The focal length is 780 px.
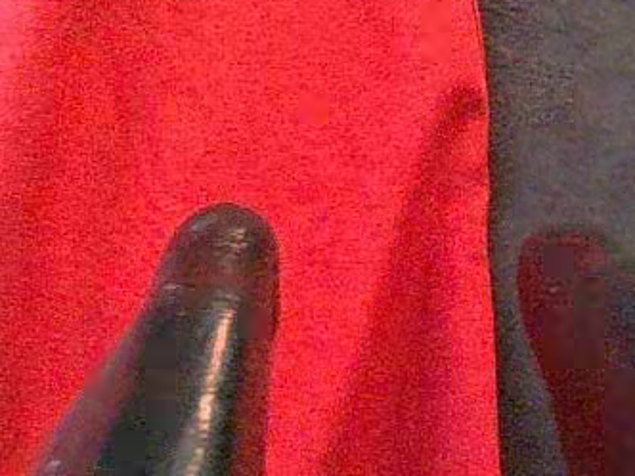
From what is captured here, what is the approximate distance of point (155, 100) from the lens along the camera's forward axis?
146 millimetres

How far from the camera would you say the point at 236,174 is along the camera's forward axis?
146 millimetres

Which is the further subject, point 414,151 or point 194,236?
point 414,151

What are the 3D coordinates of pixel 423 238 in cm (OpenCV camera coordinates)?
(1.9, 0.0, 14.0)

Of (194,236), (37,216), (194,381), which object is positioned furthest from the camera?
(37,216)

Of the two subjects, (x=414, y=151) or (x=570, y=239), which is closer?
(x=570, y=239)

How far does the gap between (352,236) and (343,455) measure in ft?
0.13

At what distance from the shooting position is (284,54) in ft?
0.50

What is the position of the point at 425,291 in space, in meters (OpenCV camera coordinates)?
(0.020, 0.010, 0.140)

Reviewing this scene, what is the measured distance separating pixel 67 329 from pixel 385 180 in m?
0.06

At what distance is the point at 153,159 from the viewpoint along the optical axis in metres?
0.14

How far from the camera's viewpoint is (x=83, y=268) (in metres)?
0.13

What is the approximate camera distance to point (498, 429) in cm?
13.0

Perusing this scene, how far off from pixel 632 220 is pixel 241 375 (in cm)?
9.9

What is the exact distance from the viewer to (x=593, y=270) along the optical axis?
82 mm

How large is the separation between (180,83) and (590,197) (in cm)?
8.1

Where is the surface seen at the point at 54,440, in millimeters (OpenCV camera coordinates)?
(-21, 16, 62)

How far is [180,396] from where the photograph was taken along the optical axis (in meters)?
0.06

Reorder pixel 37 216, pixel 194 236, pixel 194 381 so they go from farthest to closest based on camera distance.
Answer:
pixel 37 216 → pixel 194 236 → pixel 194 381

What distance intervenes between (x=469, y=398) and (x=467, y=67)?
6.1 cm

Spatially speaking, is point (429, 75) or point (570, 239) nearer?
point (570, 239)

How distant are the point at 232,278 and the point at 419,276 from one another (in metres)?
0.07

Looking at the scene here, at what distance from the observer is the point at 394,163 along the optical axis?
0.14m
